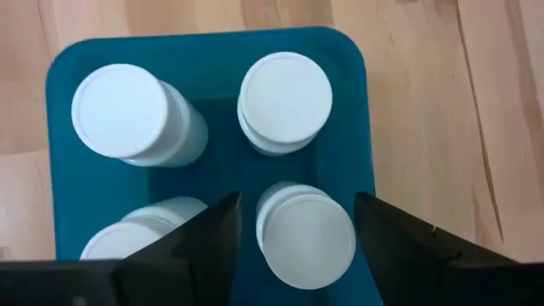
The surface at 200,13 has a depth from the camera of 17.8 centimetres.
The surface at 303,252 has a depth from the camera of 10.2 centimetres.
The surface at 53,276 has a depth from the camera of 3.5 centimetres.
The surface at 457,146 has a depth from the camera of 18.4 centimetres.
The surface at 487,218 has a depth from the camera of 18.3 centimetres.
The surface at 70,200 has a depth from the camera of 11.1 centimetres.
